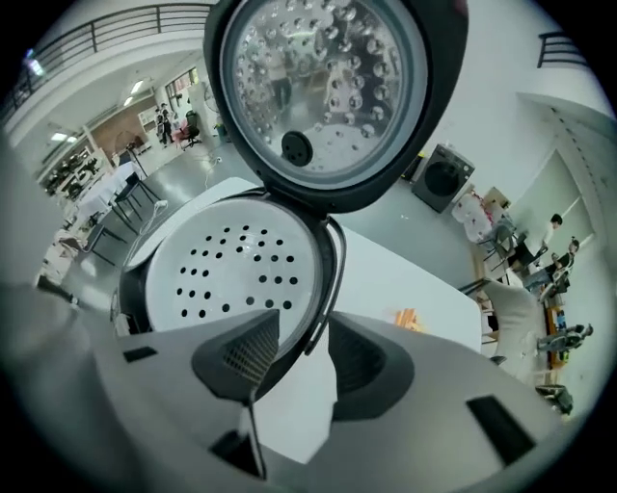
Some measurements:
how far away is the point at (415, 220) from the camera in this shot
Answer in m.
1.579 m
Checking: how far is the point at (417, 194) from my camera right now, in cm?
182.9 cm
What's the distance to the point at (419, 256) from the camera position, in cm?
130.9 cm
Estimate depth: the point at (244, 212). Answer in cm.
15.4 cm
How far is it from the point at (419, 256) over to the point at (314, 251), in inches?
64.6 in
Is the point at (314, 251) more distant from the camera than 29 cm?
no
